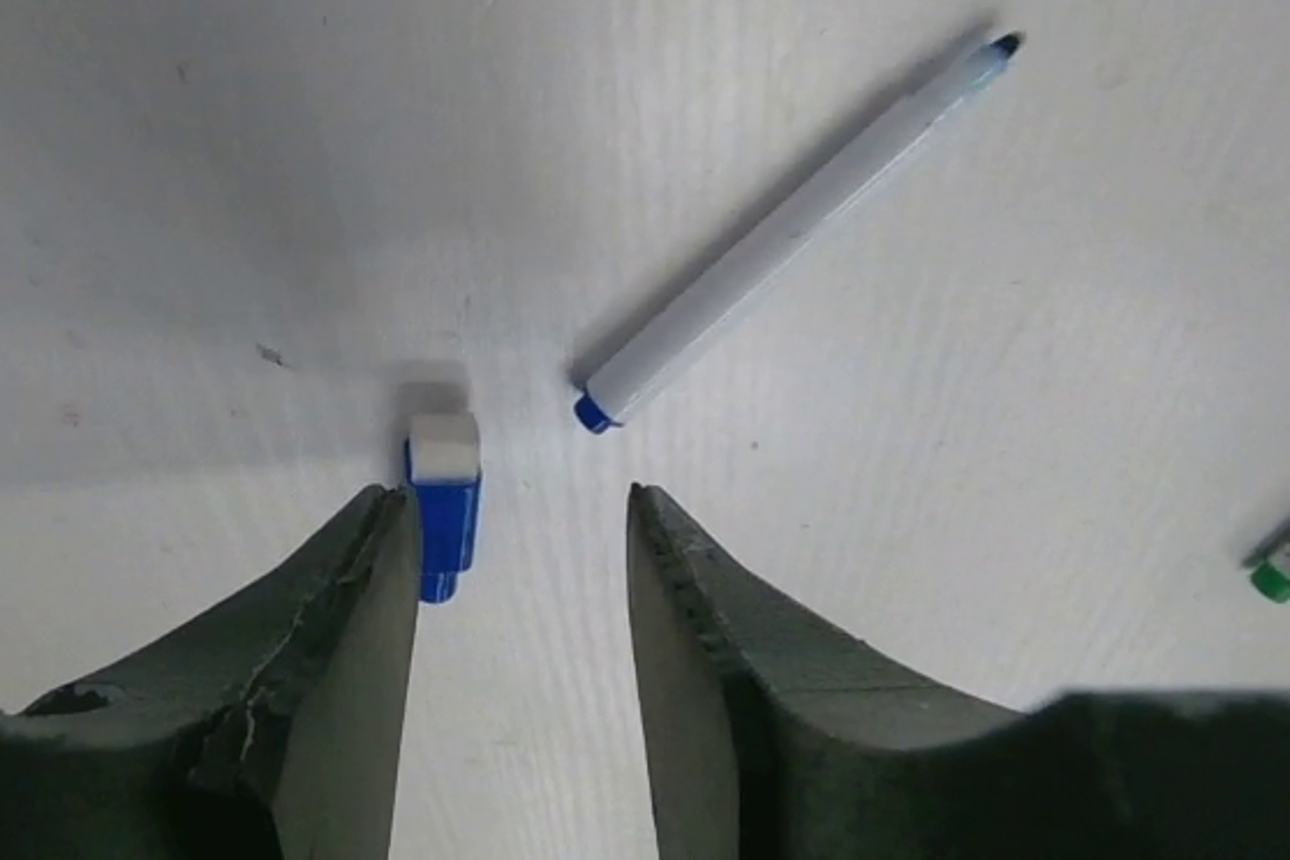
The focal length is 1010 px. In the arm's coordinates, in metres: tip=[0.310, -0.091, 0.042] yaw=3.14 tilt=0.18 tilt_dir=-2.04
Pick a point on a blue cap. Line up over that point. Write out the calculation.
Blue cap: at (588, 412)
Going straight down, the gripper lands at: (510, 366)
Gap right in the picture ≈ 0.013 m
Gap up in the picture ≈ -0.009 m
Picture right, in the arm's axes = (cos(yaw), sin(yaw)) = (cos(3.14), sin(3.14)) = (-1.000, 0.002)
Picture up, in the arm's axes = (-sin(yaw), cos(yaw)) = (-0.002, -1.000)
Move = gap right × picture right + gap up × picture up = 0.013 × (-1.000, 0.002) + (-0.009) × (-0.002, -1.000) = (-0.013, 0.009) m
Goal = tip + move = (0.310, -0.091) + (-0.013, 0.009) = (0.297, -0.082) m
Length of the move = √((-0.013)² + 0.009²) = 0.016 m
Lined up already (within 0.02 m)? 0.016 < 0.02, so yes
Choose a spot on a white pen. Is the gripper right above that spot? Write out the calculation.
White pen: at (724, 290)
Going straight down, the gripper lands at: (510, 366)
Gap right in the picture ≈ 0.034 m
Gap up in the picture ≈ 0.016 m
Picture right, in the arm's axes = (cos(yaw), sin(yaw)) = (cos(3.14), sin(3.14)) = (-1.000, 0.002)
Picture up, in the arm's axes = (-sin(yaw), cos(yaw)) = (-0.002, -1.000)
Move = gap right × picture right + gap up × picture up = 0.034 × (-1.000, 0.002) + 0.016 × (-0.002, -1.000) = (-0.034, -0.016) m
Goal = tip + move = (0.310, -0.091) + (-0.034, -0.016) = (0.276, -0.107) m
Length of the move = √((-0.034)² + (-0.016)²) = 0.038 m
Lined up (within 0.02 m)? 0.038 ≥ 0.02, so no
